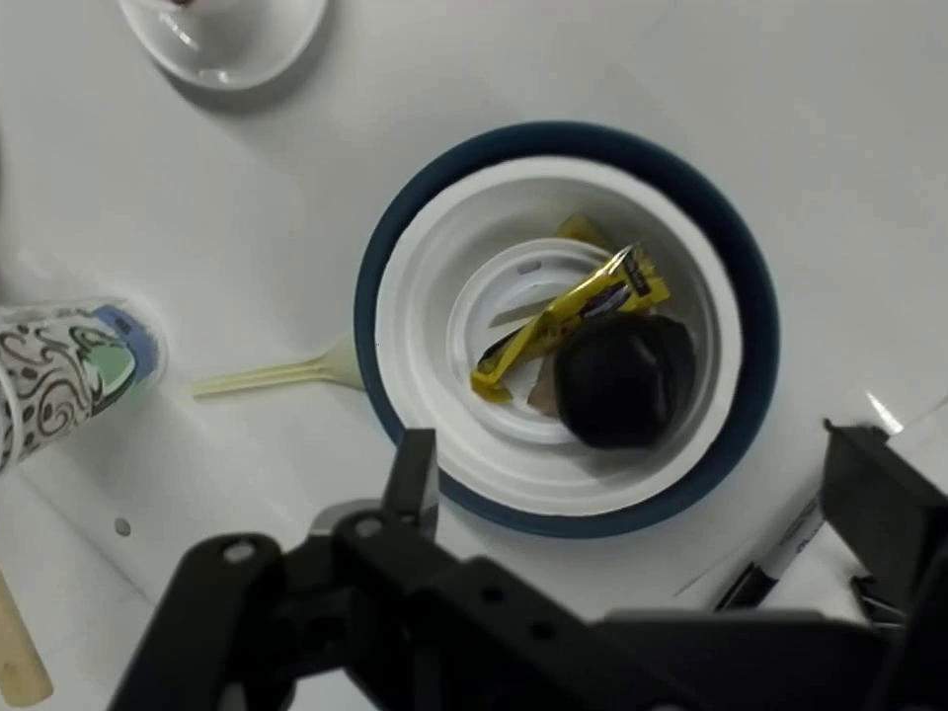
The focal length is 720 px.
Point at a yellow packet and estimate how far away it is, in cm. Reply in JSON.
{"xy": [623, 287], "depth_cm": 31.8}
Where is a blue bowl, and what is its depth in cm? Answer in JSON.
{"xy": [600, 144], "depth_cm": 27.2}
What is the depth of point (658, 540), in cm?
38.0
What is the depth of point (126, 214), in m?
0.41
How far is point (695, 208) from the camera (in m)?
0.27
